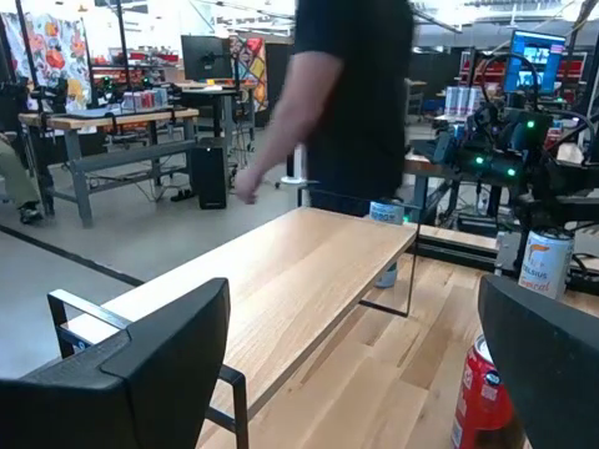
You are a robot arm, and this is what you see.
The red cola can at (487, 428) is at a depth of 36 cm.
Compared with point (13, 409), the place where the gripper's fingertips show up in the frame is higher.
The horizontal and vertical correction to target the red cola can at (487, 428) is 14 cm right and 24 cm down.
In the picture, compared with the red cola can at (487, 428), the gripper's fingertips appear higher.
